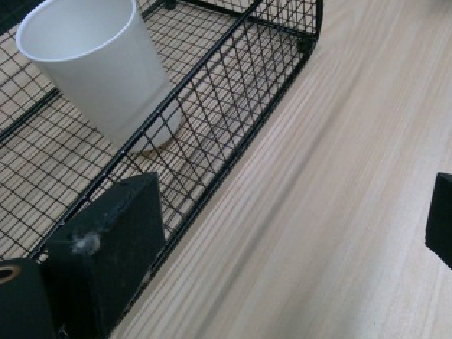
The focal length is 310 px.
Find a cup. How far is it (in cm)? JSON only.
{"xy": [97, 64], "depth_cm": 17.4}
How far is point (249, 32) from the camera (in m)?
0.334
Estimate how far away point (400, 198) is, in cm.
22.8
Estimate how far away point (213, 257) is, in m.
0.218
